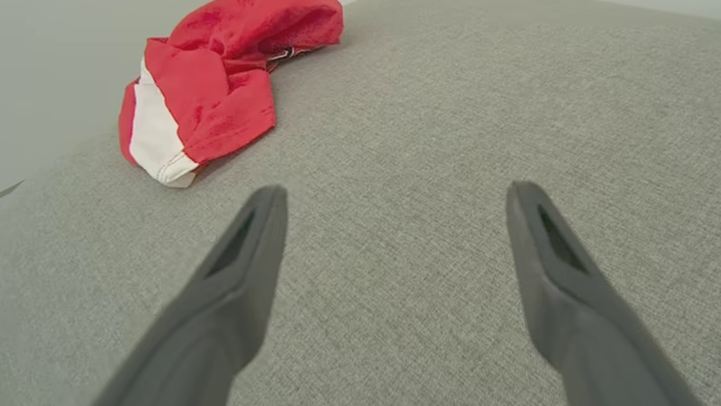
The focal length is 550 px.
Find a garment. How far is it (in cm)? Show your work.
Pixel: (197, 108)
Opposite edges: (120, 144), (334, 0)
Size in the image = √((334 − 120)² + (144 − 0)²) = 258 px
Physical size ≈ 20.0 cm
Distance = focal length × physical size ÷ size in the image = 550 × 20.0 ÷ 258 = 42.6 cm
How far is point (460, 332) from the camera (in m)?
0.212
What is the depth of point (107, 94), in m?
0.992
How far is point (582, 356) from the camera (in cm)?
7.6
